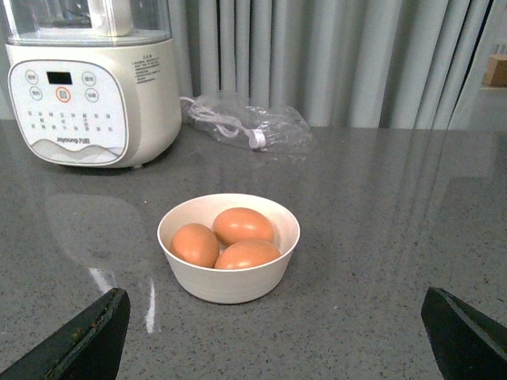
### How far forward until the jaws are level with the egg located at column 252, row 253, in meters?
0.150

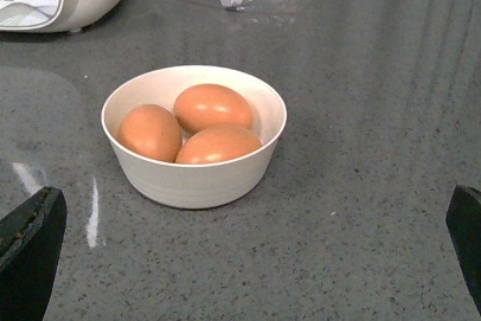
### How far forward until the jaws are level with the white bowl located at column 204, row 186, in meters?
0.132

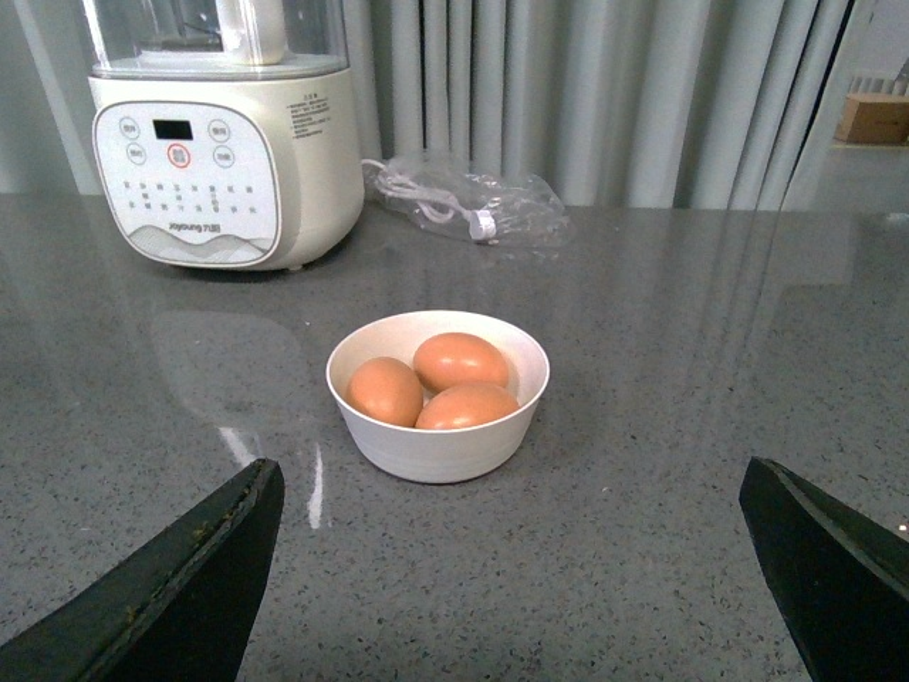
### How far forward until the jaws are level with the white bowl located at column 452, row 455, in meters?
0.131

